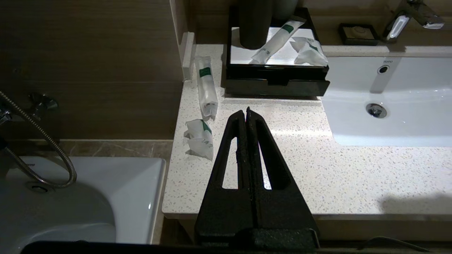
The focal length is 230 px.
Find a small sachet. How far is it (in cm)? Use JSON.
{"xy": [201, 139], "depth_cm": 40.2}
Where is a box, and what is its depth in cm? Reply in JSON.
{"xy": [275, 86], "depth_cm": 47.7}
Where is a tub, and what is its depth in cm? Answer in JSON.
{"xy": [88, 198], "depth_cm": 70.9}
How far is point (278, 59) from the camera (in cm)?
48.7
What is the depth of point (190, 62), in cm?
53.1
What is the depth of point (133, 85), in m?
0.55
